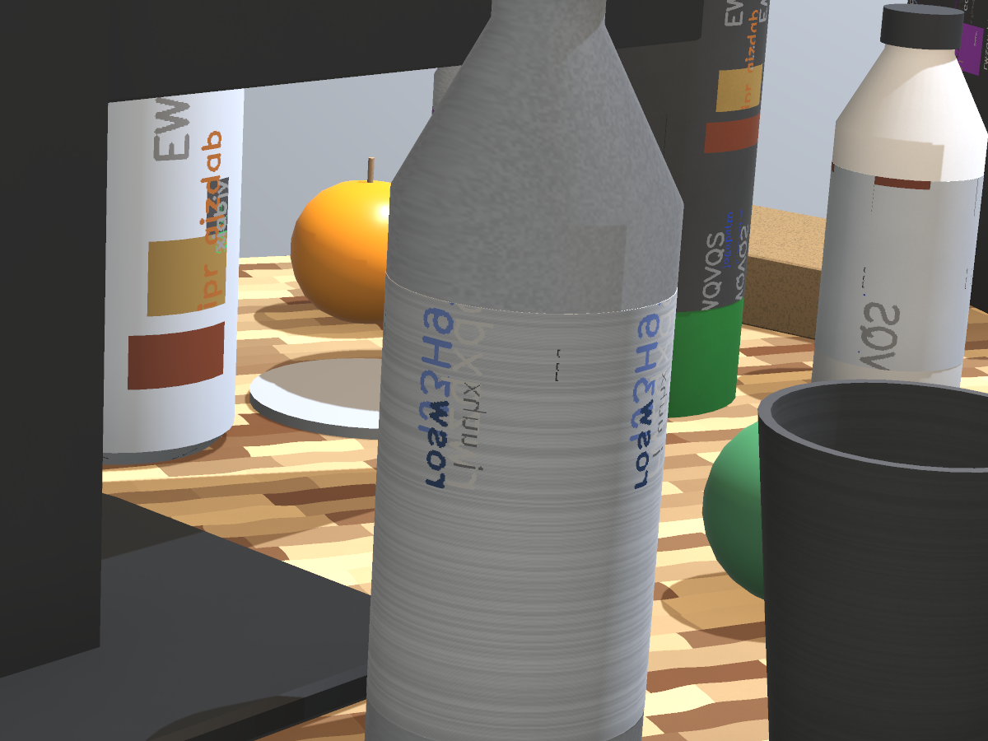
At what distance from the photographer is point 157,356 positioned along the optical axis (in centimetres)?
79.8

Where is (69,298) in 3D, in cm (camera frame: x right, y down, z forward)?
(-10.4, -1.8, 59.9)

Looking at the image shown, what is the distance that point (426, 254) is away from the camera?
55.1 cm

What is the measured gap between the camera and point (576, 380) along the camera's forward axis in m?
0.55

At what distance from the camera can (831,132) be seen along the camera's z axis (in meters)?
3.72

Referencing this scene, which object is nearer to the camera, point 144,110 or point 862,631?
point 862,631

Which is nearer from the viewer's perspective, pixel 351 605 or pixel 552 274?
pixel 552 274

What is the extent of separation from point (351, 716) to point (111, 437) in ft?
0.69

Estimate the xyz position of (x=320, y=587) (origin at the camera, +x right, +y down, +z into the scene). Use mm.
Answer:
(-48, 60, 683)

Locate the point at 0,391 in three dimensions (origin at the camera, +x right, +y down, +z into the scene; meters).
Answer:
(-0.118, 0.005, 0.589)

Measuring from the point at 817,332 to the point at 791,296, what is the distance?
0.260 ft

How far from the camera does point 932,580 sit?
1.793 feet

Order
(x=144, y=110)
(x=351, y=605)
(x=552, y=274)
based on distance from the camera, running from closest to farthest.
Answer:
(x=552, y=274) → (x=351, y=605) → (x=144, y=110)

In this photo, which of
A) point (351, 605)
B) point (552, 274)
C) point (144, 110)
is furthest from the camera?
point (144, 110)

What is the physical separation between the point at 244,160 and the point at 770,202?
858mm

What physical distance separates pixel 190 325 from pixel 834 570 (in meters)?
0.31

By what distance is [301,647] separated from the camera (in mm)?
639

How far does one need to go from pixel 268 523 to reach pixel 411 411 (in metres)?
0.21

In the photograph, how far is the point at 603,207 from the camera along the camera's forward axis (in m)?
0.54

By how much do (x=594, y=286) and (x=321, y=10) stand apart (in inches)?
6.75

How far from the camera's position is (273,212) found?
399.0 centimetres

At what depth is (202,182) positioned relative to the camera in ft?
2.60

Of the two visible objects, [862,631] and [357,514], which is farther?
[357,514]
